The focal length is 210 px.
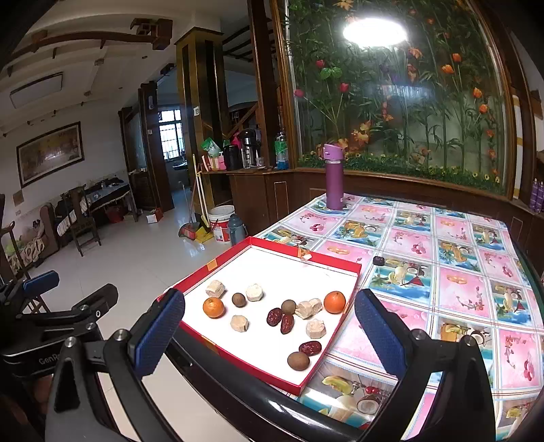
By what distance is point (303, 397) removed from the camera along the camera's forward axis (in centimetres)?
17.8

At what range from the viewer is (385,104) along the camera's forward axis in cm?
107.9

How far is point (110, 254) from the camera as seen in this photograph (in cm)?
210.6

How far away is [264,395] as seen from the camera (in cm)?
18.3

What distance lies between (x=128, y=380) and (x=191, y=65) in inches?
101.46

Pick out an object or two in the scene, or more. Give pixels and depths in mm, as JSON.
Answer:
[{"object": "red tray", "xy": [238, 350], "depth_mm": 241}, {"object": "table", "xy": [442, 272], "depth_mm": 322}]

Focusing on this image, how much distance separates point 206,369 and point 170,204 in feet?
12.385

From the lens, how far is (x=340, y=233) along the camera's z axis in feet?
1.754

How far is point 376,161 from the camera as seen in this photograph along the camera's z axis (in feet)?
4.300

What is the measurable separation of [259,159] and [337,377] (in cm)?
187.4

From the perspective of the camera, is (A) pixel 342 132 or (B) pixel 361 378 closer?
(B) pixel 361 378

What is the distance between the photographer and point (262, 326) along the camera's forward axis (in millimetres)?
277

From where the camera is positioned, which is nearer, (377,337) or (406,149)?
(377,337)

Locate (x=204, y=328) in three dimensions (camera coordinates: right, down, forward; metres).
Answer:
(-0.096, 0.146, 0.277)

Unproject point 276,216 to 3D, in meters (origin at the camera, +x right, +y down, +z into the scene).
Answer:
(0.057, -0.113, 1.801)

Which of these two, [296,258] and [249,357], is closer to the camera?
[249,357]

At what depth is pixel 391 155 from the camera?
1.239m

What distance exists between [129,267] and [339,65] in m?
2.643
